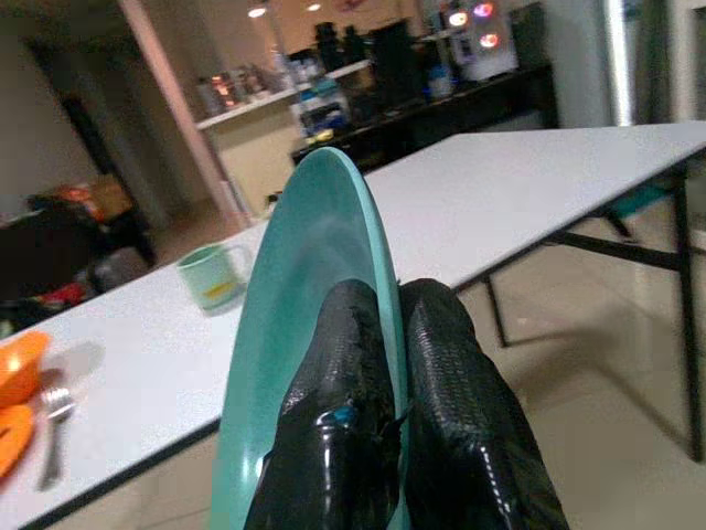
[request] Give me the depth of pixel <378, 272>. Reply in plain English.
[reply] Pixel <378, 272> lies at roughly 84 mm from the camera.
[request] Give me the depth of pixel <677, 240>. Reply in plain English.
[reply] Pixel <677, 240> lies at roughly 703 mm from the camera.
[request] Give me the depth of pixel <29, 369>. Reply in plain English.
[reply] Pixel <29, 369> lies at roughly 594 mm from the camera.
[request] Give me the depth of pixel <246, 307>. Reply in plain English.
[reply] Pixel <246, 307> lies at roughly 231 mm from the camera.
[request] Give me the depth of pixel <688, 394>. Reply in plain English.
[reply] Pixel <688, 394> lies at roughly 803 mm from the camera.
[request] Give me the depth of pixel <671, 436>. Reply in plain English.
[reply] Pixel <671, 436> lies at roughly 919 mm from the camera.
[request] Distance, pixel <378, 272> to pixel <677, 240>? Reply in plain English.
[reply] Pixel <378, 272> and pixel <677, 240> sit about 802 mm from each other.
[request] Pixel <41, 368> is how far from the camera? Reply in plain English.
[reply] Pixel <41, 368> appears at a camera distance of 681 mm.
